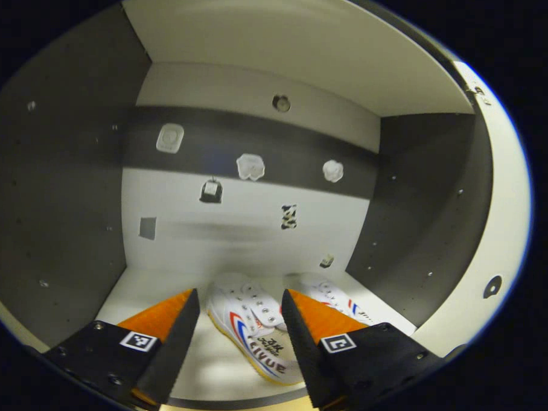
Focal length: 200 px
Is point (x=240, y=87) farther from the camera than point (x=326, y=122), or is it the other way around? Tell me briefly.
The farther one is point (x=326, y=122).
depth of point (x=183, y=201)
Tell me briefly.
Estimated at 0.277 meters.
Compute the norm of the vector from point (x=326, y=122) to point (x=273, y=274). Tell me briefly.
They're about 0.351 meters apart.
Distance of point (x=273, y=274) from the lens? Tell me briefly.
Looks like 0.366 meters.
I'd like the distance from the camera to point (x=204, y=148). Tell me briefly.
Maybe 0.269 meters.
